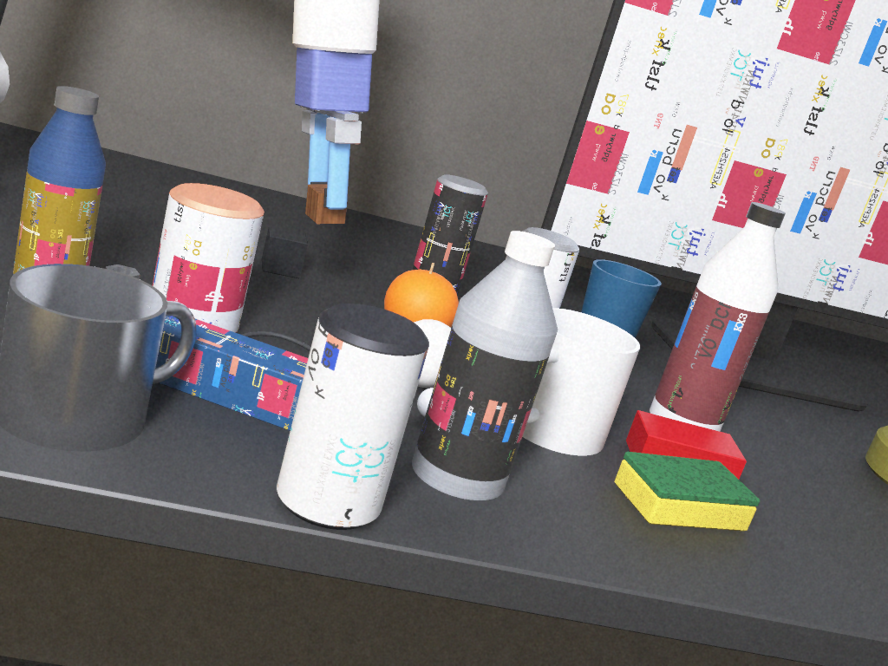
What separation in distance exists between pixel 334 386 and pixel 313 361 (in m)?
0.02

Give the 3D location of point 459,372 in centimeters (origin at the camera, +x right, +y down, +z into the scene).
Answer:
(1.0, 2.6, 64.1)

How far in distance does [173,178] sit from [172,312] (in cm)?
62.8

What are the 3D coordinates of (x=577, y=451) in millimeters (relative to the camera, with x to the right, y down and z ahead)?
(106, 93, 777)

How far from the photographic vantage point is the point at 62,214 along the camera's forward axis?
0.74m

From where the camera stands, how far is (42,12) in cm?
120.2

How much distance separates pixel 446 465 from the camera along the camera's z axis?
25.85 inches

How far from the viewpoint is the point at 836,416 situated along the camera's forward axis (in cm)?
105.9

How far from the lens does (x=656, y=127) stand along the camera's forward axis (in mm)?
1023

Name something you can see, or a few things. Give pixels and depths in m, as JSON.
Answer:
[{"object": "cube", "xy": [319, 209], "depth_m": 0.880}, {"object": "sponge", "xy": [686, 492], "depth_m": 0.701}]

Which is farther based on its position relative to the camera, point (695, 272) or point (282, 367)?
point (695, 272)

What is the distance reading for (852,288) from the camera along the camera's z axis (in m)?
1.13

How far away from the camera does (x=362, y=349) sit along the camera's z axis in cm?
54.0

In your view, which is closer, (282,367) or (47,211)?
(282,367)

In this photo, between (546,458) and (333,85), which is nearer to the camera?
(546,458)

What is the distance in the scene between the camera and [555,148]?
1.32 m

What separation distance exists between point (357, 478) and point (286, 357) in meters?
0.16

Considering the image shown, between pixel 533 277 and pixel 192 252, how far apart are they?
0.919ft
